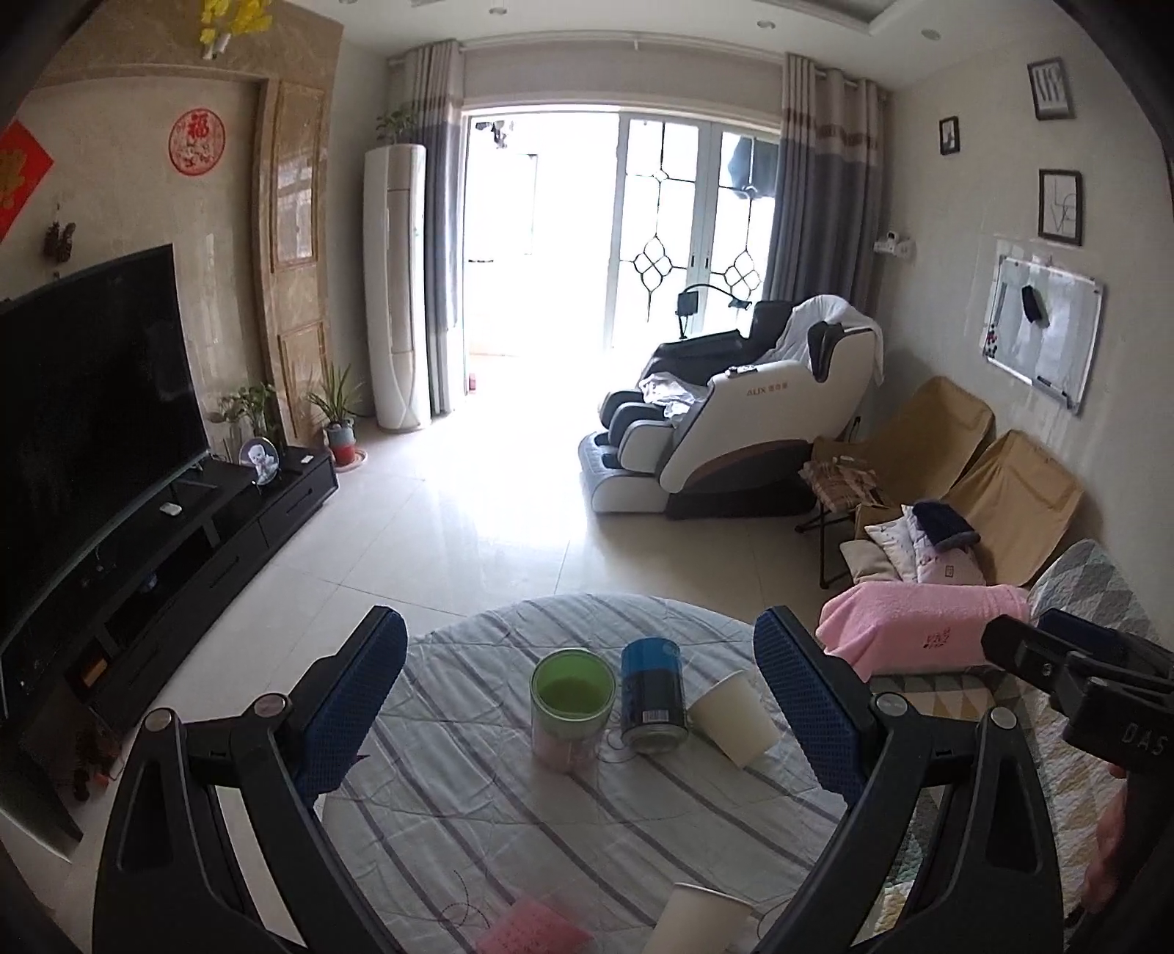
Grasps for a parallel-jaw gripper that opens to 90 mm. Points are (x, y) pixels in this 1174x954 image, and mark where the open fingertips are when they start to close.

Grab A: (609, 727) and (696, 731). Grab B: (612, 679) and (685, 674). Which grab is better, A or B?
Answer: B

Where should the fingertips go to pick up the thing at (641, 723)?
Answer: [[614, 674], [690, 710]]

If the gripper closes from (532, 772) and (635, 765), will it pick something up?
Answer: No

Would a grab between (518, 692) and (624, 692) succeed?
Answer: Yes

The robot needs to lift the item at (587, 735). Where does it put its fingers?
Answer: [[519, 693], [624, 704]]

